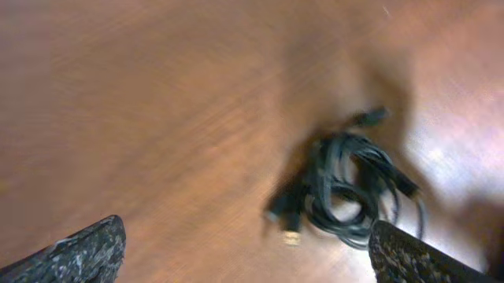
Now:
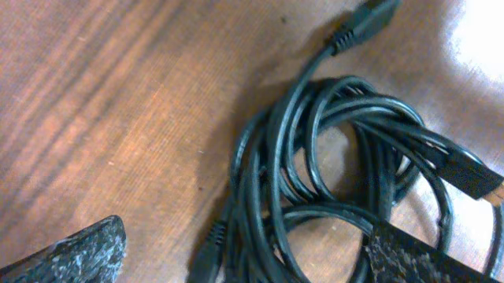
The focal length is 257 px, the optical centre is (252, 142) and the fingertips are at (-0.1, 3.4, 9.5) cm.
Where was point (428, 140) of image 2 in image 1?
[392, 169]
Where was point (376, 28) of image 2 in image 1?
[377, 123]
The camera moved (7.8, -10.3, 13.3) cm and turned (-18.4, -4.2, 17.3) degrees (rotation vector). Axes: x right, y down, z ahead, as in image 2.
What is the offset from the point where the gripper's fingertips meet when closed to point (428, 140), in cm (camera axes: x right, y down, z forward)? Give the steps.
Match in image 1: (392, 169)
Lens distortion: small
Without the rotation = (392, 169) rotated by (18.4, 4.2, -17.3) degrees = (413, 35)
Parallax in y = 35 - 140 = -105 px
Pixels from centre = 35 - 142 = -107 px
Depth = (focal length · move down - pixels from centre · move ahead) / parallax = (257 · (-10.3) - (-107) · 13.3) / (-105) = (-2647.1 - (-1423.1)) / (-105) = -1224 / (-105) = 11.7 cm
Right of the camera = (x - centre x) · depth / focal length = (428 - 252) · 11.7 / 257 = 8.0 cm
Down from the camera = (y - centre y) · depth / focal length = (140 - 142) · 11.7 / 257 = -0.1 cm
From the fingertips = (right, down, depth) - fingertips = (8.0, -0.1, 11.7) - (-0.1, 3.4, 9.5) = (8.1, -3.5, 2.2) cm
Between the fingers? no
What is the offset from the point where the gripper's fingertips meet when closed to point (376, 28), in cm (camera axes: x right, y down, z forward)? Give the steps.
Match in image 1: (377, 123)
Lens distortion: small
Without the rotation = (377, 123) rotated by (18.4, 4.2, -17.3) degrees = (390, -14)
Parallax in y = -14 - 28 = -42 px
Pixels from centre = -14 - 142 = -156 px
Depth = (focal length · move down - pixels from centre · move ahead) / parallax = (257 · (-10.3) - (-156) · 13.3) / (-42) = (-2647.1 - (-2074.8)) / (-42) = -572.3 / (-42) = 13.6 cm
Right of the camera ≈ 6.7 cm
Down from the camera ≈ -6.1 cm
From the fingertips = (right, down, depth) - fingertips = (6.7, -6.1, 13.6) - (-0.1, 3.4, 9.5) = (6.8, -9.5, 4.1) cm
Between the fingers? no
